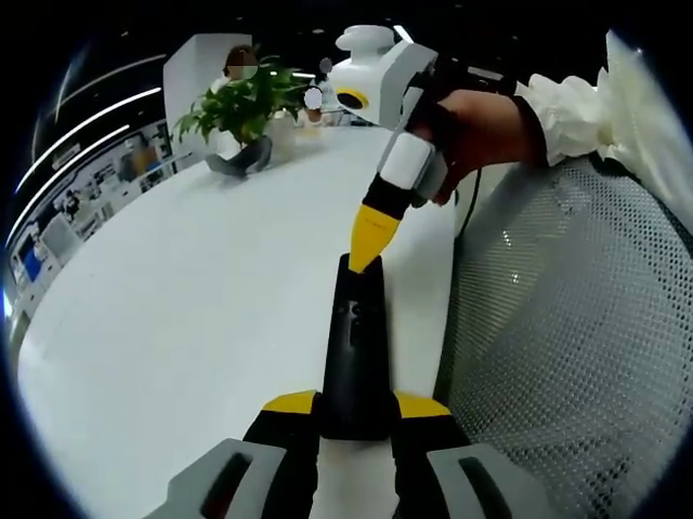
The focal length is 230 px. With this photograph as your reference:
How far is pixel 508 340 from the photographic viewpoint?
0.401 feet

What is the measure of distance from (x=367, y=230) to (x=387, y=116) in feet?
0.31

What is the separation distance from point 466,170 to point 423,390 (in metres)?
0.16

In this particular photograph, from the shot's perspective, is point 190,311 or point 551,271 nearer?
point 551,271

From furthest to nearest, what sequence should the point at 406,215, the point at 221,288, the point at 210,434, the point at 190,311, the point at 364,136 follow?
the point at 364,136, the point at 406,215, the point at 221,288, the point at 190,311, the point at 210,434

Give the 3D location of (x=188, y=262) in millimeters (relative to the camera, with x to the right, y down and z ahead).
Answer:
(-209, -19, 226)

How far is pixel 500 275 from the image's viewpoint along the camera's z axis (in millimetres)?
156

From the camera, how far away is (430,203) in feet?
1.04

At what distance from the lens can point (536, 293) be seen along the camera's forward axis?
116 millimetres

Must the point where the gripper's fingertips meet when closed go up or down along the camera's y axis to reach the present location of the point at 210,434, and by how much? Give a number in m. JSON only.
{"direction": "down", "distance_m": 0.050}

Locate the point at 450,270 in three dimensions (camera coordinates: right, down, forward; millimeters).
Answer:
(89, -6, 207)

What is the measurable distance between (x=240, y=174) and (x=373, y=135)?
640 mm

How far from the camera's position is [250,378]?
0.431ft

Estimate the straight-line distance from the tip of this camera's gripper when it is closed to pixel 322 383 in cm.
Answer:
2.7

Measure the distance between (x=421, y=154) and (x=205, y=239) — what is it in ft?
0.95

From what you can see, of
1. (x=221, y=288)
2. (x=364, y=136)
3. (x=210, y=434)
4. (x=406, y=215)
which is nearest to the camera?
(x=210, y=434)

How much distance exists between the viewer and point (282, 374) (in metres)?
0.14

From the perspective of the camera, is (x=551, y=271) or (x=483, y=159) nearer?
(x=551, y=271)

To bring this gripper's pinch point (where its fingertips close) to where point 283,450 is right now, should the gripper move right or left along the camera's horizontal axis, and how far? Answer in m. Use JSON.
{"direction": "left", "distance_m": 0.021}

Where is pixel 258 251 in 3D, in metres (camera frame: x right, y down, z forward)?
(-0.110, -0.029, 0.235)

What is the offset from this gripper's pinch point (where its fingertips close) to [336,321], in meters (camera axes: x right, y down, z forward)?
(-0.012, -0.021, 0.026)

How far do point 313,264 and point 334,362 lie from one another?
0.365 feet

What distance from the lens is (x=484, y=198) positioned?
0.713 feet

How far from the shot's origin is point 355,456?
98mm

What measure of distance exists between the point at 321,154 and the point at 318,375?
60.2 cm

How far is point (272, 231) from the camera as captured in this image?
263mm

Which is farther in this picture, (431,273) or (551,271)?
(431,273)
